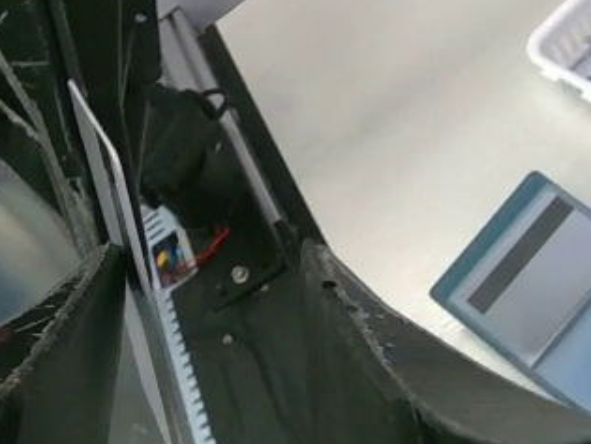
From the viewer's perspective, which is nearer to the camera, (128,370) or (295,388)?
(295,388)

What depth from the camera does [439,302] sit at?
46.8 centimetres

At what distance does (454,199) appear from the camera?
53.6 cm

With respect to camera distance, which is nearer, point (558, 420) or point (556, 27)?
point (558, 420)

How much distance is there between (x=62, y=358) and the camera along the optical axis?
0.09 metres

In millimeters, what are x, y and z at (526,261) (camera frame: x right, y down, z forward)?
(138, 23, 459)

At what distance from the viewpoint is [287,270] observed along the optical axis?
57.0 centimetres

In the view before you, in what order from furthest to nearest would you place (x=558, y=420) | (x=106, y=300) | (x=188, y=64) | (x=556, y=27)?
(x=188, y=64) → (x=556, y=27) → (x=106, y=300) → (x=558, y=420)

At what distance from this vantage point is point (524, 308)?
0.46 meters

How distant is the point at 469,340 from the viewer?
48.3cm

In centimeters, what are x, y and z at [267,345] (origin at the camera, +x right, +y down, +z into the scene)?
(-2.2, 9.0, 54.9)

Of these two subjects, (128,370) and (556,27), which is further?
(128,370)

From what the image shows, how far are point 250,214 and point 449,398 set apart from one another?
1.752 feet

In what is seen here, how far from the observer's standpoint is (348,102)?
630 mm

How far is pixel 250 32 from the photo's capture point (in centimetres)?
74.4

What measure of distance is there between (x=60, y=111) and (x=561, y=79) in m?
0.41

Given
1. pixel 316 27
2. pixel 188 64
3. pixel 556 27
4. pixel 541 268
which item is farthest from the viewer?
pixel 188 64

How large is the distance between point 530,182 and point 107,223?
35.9cm

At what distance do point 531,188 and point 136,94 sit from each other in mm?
316

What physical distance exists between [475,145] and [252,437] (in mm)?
262

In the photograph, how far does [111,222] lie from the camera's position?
6.48 inches

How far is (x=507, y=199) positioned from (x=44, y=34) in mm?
364

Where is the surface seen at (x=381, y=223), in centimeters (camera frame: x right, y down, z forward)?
(6.3, 0.0, 55.7)
